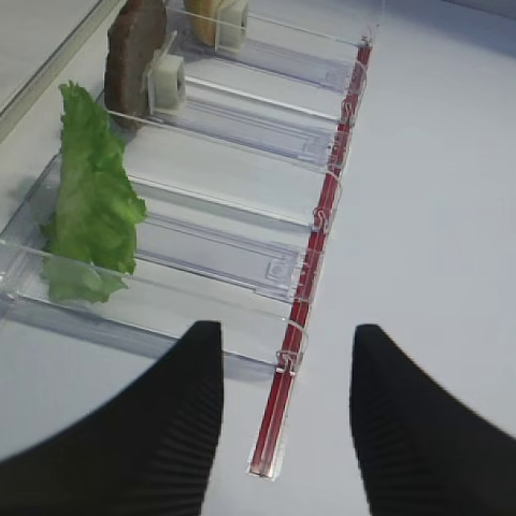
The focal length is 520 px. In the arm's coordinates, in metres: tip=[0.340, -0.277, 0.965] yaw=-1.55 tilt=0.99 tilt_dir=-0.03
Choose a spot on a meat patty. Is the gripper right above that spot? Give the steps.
Meat patty: pixel (131, 59)
Spot straight below the gripper: (262, 487)
Offset right in the picture ≈ -0.092 m
Offset up in the picture ≈ 0.230 m
Picture right, in the arm's axes = (cos(yaw), sin(yaw)) = (cos(-1.55), sin(-1.55)) = (0.021, -1.000)
Picture up, in the arm's axes = (-sin(yaw), cos(yaw)) = (1.000, 0.021)
Move = offset right × picture right + offset up × picture up = -0.092 × (0.021, -1.000) + 0.230 × (1.000, 0.021) = (0.228, 0.097) m
Goal = tip + move = (0.340, -0.277) + (0.228, 0.097) = (0.568, -0.180) m
Length of the move = √(0.228² + 0.097²) = 0.248 m
Lined up (within 0.02 m)? 0.248 ≥ 0.02, so no
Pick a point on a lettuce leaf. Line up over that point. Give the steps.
Lettuce leaf: pixel (92, 205)
Spot straight below the gripper: (262, 487)
Offset right in the picture ≈ -0.092 m
Offset up in the picture ≈ 0.116 m
Picture right, in the arm's axes = (cos(yaw), sin(yaw)) = (cos(-1.55), sin(-1.55)) = (0.021, -1.000)
Picture up, in the arm's axes = (-sin(yaw), cos(yaw)) = (1.000, 0.021)
Move = offset right × picture right + offset up × picture up = -0.092 × (0.021, -1.000) + 0.116 × (1.000, 0.021) = (0.114, 0.094) m
Goal = tip + move = (0.340, -0.277) + (0.114, 0.094) = (0.454, -0.183) m
Length of the move = √(0.114² + 0.094²) = 0.148 m
Already lined up (within 0.02 m)? 0.148 ≥ 0.02, so no
